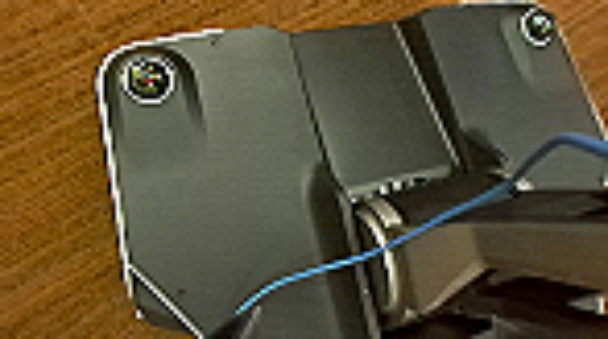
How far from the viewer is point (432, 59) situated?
20.29 inches

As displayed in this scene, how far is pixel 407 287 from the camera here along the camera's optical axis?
32.5cm

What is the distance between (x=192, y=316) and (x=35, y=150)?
478 millimetres

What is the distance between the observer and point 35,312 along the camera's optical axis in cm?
62.1

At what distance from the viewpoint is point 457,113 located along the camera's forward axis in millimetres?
498

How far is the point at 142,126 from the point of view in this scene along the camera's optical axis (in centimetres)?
41.1

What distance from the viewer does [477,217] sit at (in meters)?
0.263

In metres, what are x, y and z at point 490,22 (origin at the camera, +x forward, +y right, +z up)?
(0.541, 0.274, 0.217)

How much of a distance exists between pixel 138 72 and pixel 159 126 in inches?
2.57

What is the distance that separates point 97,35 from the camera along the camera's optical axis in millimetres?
697

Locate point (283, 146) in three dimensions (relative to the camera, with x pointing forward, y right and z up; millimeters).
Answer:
(433, -24, 26)

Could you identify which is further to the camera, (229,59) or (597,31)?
(597,31)

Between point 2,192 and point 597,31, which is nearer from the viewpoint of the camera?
point 2,192

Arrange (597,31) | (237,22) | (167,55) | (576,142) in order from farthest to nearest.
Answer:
(597,31)
(237,22)
(167,55)
(576,142)

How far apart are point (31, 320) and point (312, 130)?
0.563 meters

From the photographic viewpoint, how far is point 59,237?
643 mm

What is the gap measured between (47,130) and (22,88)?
84 millimetres
